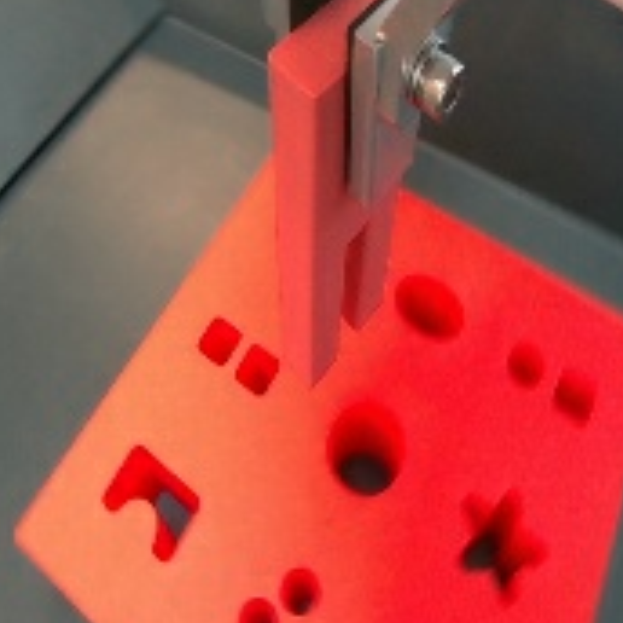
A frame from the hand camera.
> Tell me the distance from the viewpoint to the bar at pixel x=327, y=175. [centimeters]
Approximately 13.2 cm
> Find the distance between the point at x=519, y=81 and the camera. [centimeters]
Approximately 35.3 cm
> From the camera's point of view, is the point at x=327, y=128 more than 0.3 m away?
No
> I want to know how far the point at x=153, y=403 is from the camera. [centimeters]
Approximately 28.5 cm
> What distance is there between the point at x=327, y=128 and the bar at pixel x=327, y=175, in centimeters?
Approximately 1.2 cm
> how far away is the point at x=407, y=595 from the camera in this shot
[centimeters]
Approximately 24.4 cm
